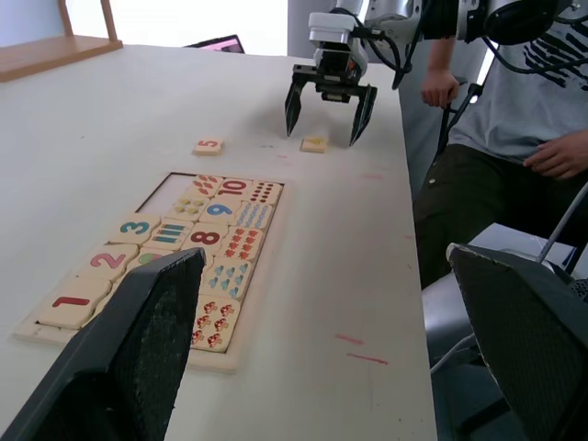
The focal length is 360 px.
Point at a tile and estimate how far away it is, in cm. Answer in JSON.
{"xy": [70, 311], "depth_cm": 20.7}
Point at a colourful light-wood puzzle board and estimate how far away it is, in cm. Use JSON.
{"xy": [230, 216], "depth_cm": 29.2}
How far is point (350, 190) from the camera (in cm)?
34.2
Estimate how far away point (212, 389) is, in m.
0.179
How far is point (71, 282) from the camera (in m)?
0.227
